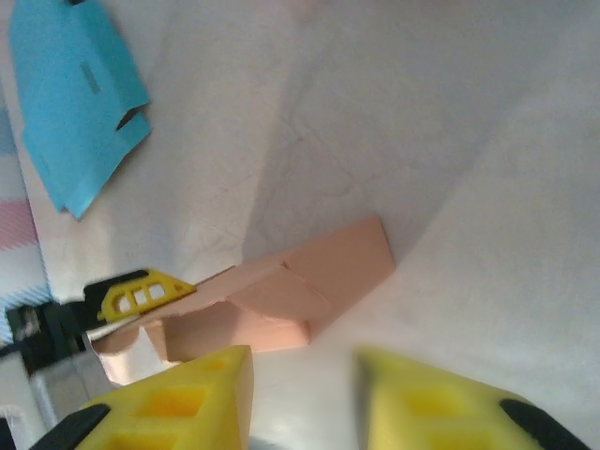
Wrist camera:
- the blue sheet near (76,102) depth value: 43 centimeters
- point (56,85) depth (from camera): 45 centimeters
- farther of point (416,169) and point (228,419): point (416,169)
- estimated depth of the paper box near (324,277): 18 centimeters
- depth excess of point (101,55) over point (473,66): 18 centimeters
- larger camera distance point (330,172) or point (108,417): point (330,172)
